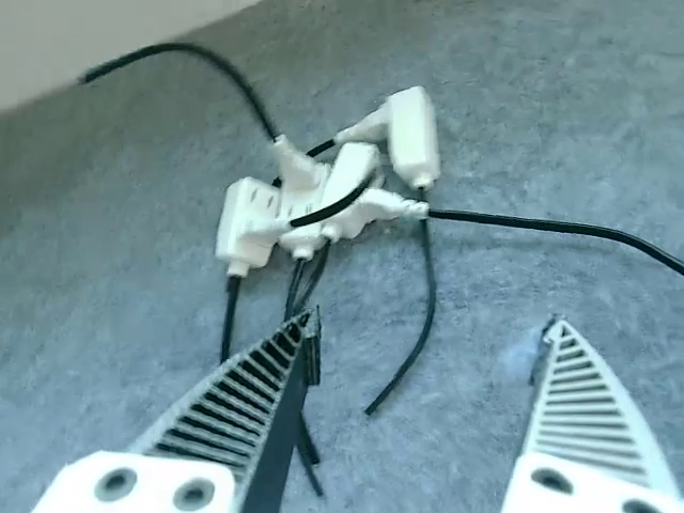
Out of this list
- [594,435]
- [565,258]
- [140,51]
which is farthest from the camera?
[140,51]

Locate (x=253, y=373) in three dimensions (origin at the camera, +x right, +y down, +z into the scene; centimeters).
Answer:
(-1.9, 2.6, 10.6)

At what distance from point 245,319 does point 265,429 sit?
8.07 inches

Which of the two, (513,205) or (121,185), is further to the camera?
(121,185)

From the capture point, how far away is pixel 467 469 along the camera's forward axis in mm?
219

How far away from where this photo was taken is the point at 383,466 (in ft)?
0.762

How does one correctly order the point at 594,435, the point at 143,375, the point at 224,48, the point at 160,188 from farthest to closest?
1. the point at 224,48
2. the point at 160,188
3. the point at 143,375
4. the point at 594,435

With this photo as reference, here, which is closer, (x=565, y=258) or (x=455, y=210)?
(x=565, y=258)

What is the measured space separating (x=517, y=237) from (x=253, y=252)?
5.85 inches

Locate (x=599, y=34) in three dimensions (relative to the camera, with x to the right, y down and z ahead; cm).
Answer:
(15.3, -13.1, 28.7)

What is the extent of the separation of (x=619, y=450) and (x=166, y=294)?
0.946 ft

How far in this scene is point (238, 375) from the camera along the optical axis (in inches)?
4.02

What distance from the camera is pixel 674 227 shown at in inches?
9.05

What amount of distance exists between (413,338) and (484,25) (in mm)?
213

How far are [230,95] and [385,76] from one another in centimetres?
12.4

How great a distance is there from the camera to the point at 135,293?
1.080 ft

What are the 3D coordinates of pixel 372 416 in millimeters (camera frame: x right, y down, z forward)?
(16, 80, 243)

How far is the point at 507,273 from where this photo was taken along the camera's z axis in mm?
248

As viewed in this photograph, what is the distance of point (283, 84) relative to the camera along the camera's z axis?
0.360m

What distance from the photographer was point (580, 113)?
0.886 feet

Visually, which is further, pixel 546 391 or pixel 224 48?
pixel 224 48

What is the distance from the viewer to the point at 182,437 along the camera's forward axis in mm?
87

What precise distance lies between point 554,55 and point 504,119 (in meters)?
0.052
